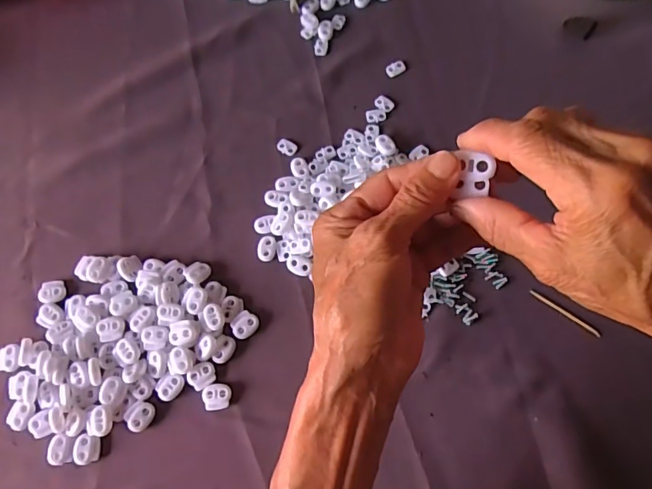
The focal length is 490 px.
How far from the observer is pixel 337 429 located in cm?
22.8

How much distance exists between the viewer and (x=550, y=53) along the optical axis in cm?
47.8

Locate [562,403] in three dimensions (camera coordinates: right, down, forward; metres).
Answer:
(0.180, 0.121, 0.372)

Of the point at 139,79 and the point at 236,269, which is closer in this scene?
the point at 236,269

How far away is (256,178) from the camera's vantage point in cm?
44.7

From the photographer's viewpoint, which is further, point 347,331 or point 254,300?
point 254,300

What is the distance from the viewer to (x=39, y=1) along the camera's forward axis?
1.740 feet

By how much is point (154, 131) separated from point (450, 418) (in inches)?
14.43

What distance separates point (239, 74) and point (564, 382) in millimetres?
402

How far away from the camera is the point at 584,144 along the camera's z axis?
0.195m

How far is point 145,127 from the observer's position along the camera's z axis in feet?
1.544

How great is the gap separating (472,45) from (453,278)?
24.5 cm

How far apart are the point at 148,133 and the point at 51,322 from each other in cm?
19.1

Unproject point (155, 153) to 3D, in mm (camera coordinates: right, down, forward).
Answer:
(-160, -86, 460)

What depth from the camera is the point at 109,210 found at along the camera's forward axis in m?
0.445

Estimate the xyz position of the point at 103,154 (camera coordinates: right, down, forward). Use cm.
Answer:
(-21.2, -8.6, 46.5)

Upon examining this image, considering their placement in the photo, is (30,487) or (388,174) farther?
(30,487)

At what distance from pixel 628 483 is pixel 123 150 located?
0.497 m

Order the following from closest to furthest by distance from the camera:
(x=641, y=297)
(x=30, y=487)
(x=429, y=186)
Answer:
(x=641, y=297) → (x=429, y=186) → (x=30, y=487)

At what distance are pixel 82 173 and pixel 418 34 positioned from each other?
0.357 metres

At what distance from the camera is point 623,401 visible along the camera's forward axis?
1.209ft

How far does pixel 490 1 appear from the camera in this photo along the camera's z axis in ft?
1.661

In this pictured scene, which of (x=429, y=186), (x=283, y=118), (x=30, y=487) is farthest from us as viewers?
(x=283, y=118)
